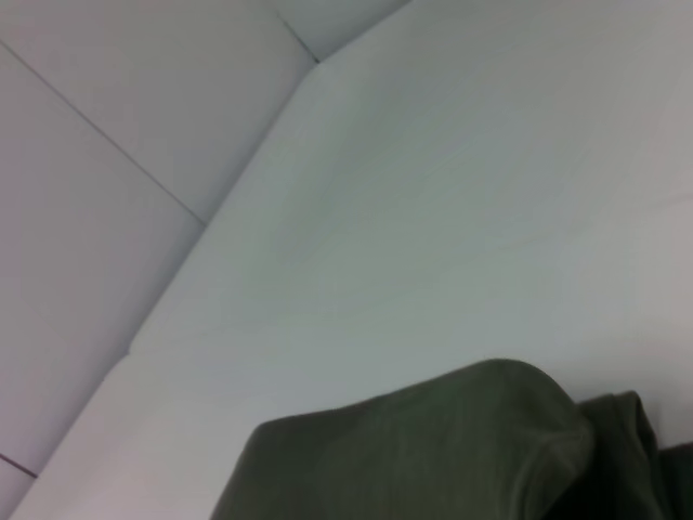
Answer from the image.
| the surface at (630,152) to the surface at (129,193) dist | 66.1 centimeters |
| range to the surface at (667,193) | 34.8 centimeters |
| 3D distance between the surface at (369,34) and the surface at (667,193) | 76.6 centimeters |
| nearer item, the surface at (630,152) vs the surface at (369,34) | The surface at (630,152) |
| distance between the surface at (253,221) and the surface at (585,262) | 51.2 centimeters |
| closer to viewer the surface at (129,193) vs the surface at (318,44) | The surface at (129,193) |
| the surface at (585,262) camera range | 35.3 centimeters |
